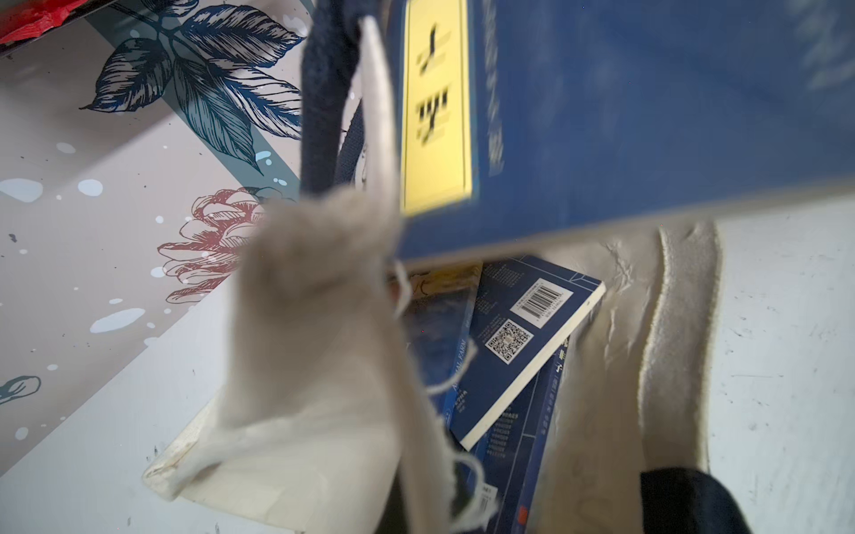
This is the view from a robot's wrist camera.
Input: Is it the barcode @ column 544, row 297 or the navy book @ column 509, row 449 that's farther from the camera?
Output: The barcode
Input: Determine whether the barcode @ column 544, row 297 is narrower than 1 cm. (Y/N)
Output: N
